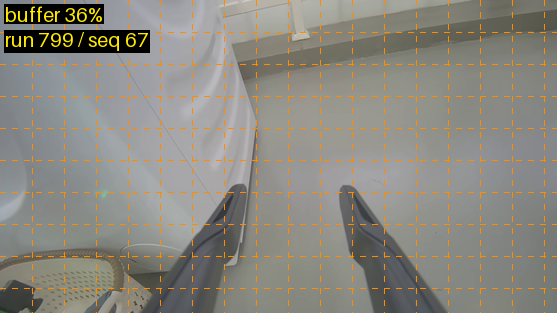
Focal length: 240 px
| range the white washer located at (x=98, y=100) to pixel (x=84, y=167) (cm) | 8.9 |
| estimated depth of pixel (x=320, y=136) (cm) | 67.0 |
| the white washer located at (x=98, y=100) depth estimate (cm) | 19.0 |
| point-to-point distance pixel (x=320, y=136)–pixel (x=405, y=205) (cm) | 29.7 |
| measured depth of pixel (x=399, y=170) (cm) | 52.5 |
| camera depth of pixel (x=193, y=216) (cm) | 30.2 |
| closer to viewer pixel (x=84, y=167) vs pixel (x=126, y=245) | pixel (x=84, y=167) |
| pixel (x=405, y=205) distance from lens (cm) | 45.9 |
